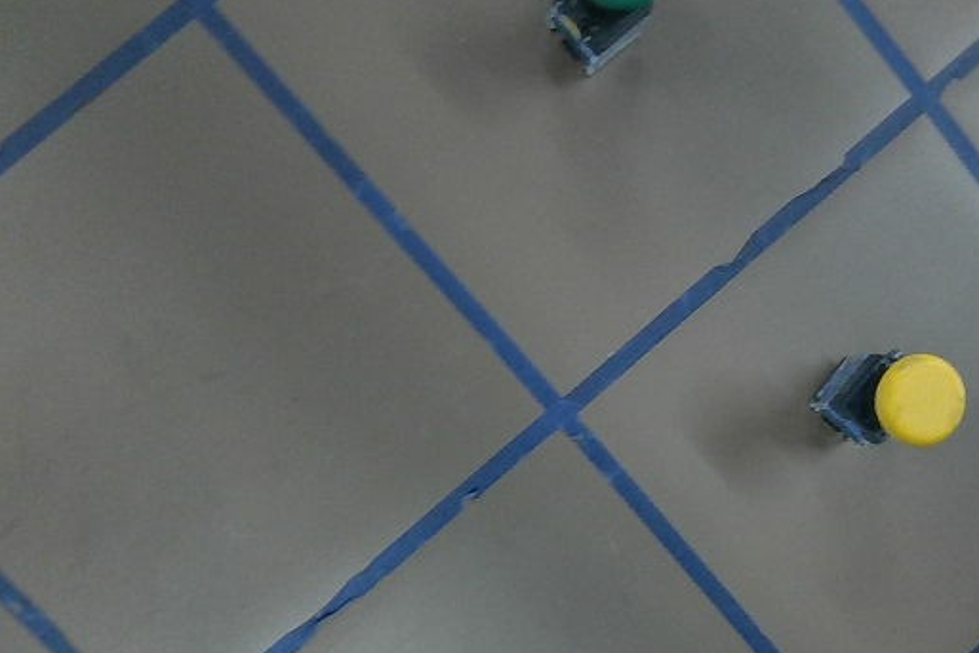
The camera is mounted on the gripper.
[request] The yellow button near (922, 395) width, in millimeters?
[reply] 36 mm
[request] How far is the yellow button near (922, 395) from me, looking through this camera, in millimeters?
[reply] 362 mm
